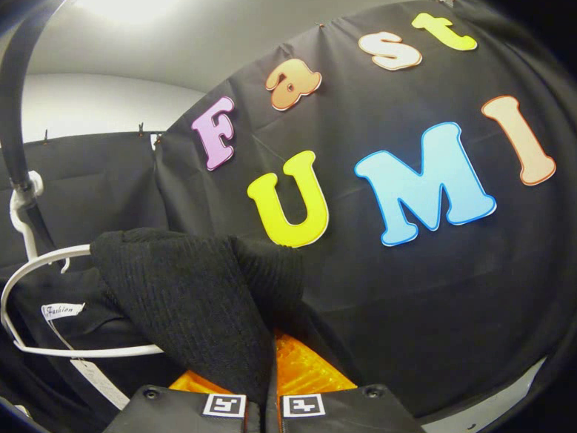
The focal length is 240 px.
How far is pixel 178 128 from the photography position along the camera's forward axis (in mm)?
1167

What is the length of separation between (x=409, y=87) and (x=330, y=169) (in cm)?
43.8

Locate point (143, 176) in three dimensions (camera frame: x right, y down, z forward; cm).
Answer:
(-80.2, -26.9, 112.8)

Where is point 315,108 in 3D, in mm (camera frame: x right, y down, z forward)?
(107, -448, 786)

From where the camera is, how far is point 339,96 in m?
0.74

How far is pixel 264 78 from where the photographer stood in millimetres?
921

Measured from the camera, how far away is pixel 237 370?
0.277 ft

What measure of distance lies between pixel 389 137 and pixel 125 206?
123.2cm

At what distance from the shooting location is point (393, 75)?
24.43 inches

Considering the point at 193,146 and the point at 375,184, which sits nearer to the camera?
the point at 375,184

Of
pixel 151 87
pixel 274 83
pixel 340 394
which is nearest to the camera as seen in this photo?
pixel 340 394

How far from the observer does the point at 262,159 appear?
0.89m

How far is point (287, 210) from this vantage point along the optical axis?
80.8 centimetres

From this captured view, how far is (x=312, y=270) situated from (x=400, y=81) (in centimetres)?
78.5

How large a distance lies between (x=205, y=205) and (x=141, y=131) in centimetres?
83.8

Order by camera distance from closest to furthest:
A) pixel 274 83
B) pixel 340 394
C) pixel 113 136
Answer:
1. pixel 340 394
2. pixel 274 83
3. pixel 113 136

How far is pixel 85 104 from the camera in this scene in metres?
1.64

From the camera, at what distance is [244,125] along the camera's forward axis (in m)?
0.95

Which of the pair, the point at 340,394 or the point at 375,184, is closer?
the point at 340,394

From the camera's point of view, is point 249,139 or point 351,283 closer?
point 351,283

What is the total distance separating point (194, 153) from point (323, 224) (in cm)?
77.4

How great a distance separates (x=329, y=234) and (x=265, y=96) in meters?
0.72

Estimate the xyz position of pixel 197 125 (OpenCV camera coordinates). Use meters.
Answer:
(-0.459, -0.544, 1.085)
